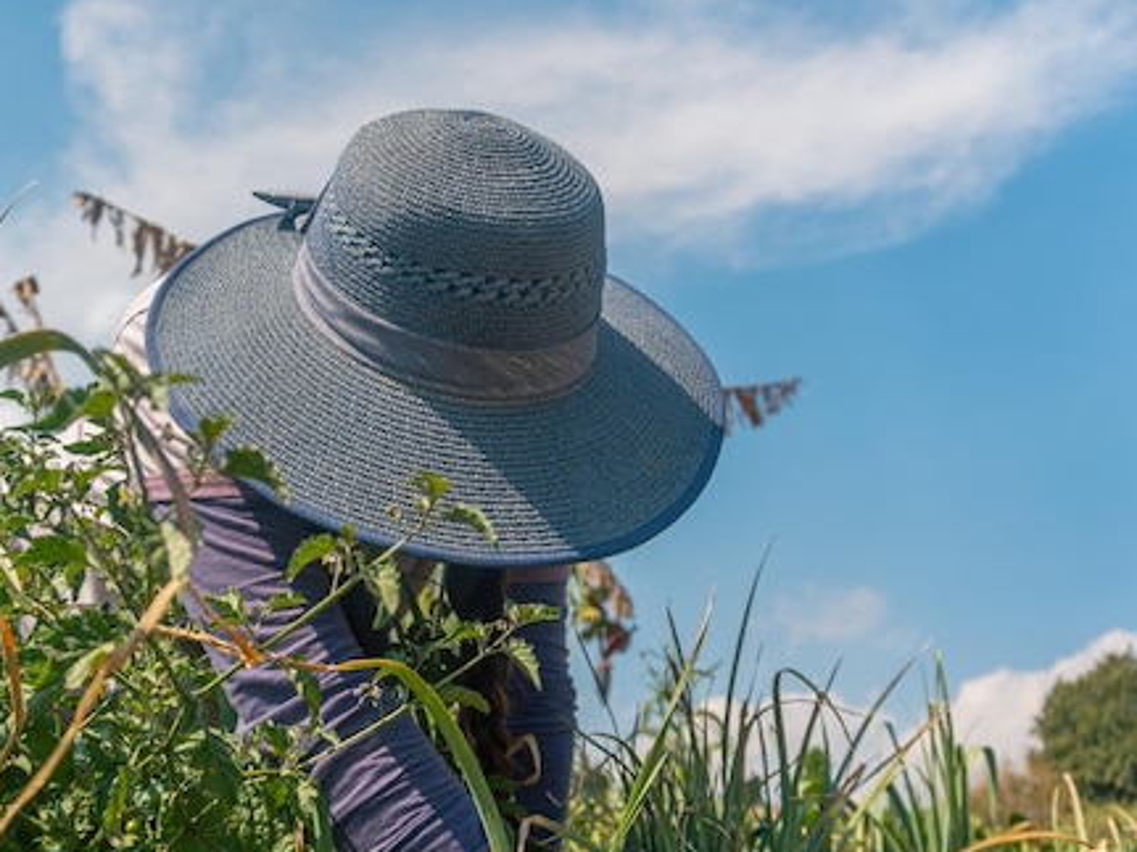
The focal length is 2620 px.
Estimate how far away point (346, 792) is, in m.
1.68
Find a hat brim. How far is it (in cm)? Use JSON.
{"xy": [410, 433], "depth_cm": 178.1}
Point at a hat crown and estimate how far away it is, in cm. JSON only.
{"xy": [462, 230], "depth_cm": 178.2}
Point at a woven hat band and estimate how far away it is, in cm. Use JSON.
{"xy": [439, 354], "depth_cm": 180.0}
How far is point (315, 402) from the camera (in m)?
1.78
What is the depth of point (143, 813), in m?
1.56
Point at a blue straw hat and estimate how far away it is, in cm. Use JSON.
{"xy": [444, 349], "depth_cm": 180.0}
